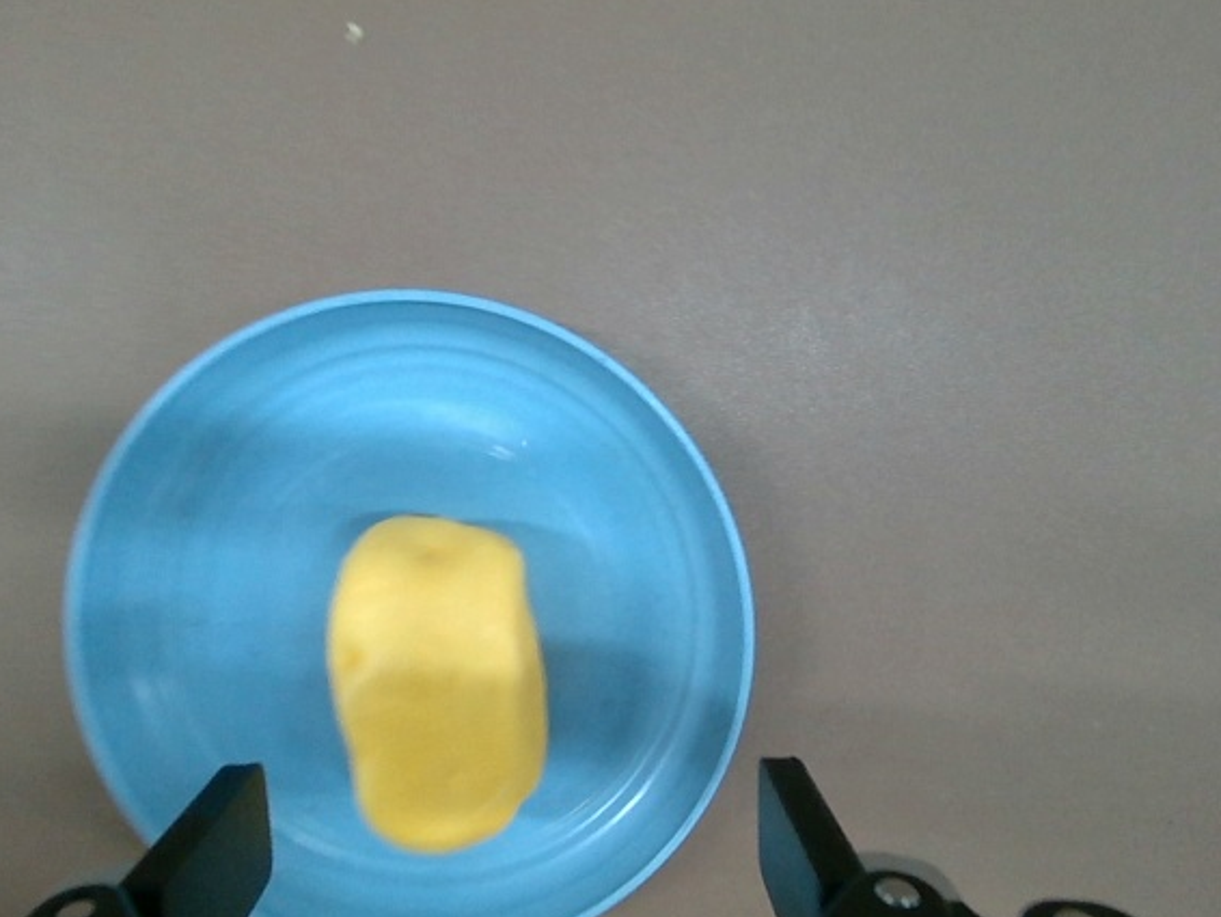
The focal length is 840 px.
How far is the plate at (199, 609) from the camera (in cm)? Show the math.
Real size ≈ 19.8 cm
Edge pixels: (139, 415), (685, 835)
Size in pixels = sqrt((685 - 139)^2 + (835 - 415)^2) = 689 px
Distance from the camera = focal length * real size / size in pixels = 840 * 19.8 / 689 = 24.1 cm
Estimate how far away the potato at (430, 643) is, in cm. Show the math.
Real size ≈ 9.1 cm
Edge pixels: (407, 517), (469, 847)
Size in pixels = sqrt((469 - 407)^2 + (847 - 517)^2) = 336 px
Distance from the camera = focal length * real size / size in pixels = 840 * 9.1 / 336 = 22.8 cm
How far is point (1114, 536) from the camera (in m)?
0.26
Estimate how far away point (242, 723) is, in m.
0.26
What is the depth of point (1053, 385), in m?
0.25
